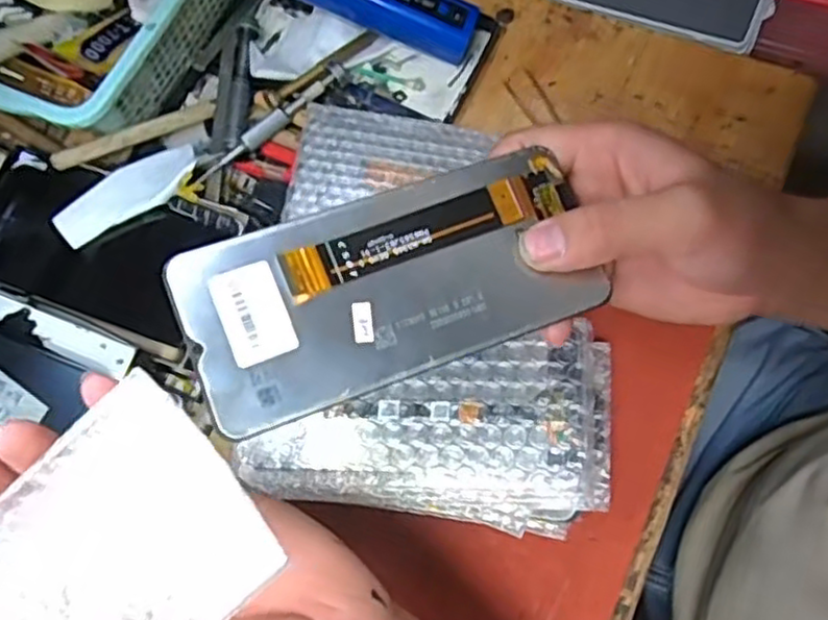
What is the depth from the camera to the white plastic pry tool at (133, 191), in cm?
45.3
